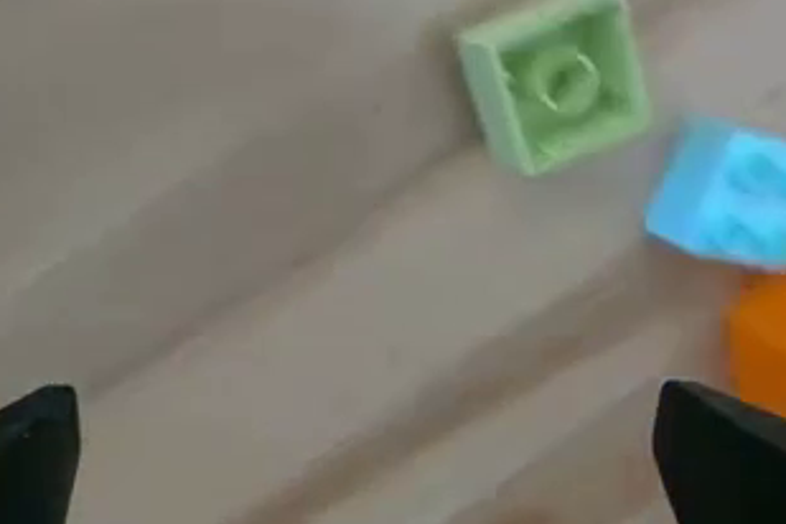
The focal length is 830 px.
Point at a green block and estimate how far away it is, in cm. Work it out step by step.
Pixel: (550, 57)
Opposite edges: (480, 112), (635, 46)
Size in the image = sqrt((635 - 480)^2 + (112 - 46)^2) = 168 px
Actual size: about 3.5 cm
Depth = focal length * actual size / size in the image = 830 * 3.5 / 168 = 17.3 cm
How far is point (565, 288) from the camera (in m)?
0.23
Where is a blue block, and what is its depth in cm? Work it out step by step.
Pixel: (736, 202)
Opposite edges: (718, 257), (759, 133)
Size in the image = sqrt((759 - 718)^2 + (257 - 133)^2) = 131 px
Actual size: about 3.1 cm
Depth = focal length * actual size / size in the image = 830 * 3.1 / 131 = 19.6 cm
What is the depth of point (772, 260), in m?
0.21
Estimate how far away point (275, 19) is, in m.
0.18
